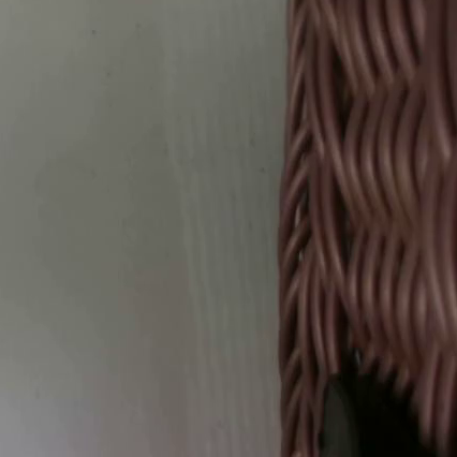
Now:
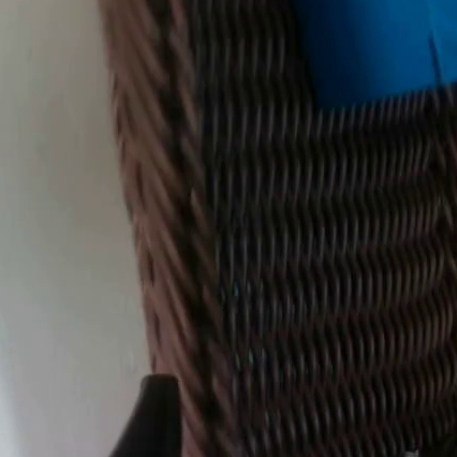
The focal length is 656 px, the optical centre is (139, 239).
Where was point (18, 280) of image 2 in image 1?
[36, 360]
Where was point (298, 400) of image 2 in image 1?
on the gripper
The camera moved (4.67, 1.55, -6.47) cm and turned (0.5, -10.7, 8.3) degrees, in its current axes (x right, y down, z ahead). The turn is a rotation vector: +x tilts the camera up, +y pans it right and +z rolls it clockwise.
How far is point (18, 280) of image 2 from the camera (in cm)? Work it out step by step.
Match in image 1: (36, 360)
Lens distortion: small
Corrected for the turn = (36, 360) rotated by (-0.5, 10.7, -8.3) degrees = (178, 369)
Parallax in x = 178 − 18 = 160 px
Pixels from centre = 178 − 139 = 39 px
Depth = (focal length × move right − pixels from centre × move ahead) / parallax = (656 × 4.67 − 39 × (-6.47)) / 160 = (3063.52 − (-252.33)) / 160 = 3315.85 / 160 = 20.7 cm
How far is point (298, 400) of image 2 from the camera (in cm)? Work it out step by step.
Match in image 1: it moves with the camera, so can't triangulate
Estimated depth ≈ 10.3 cm
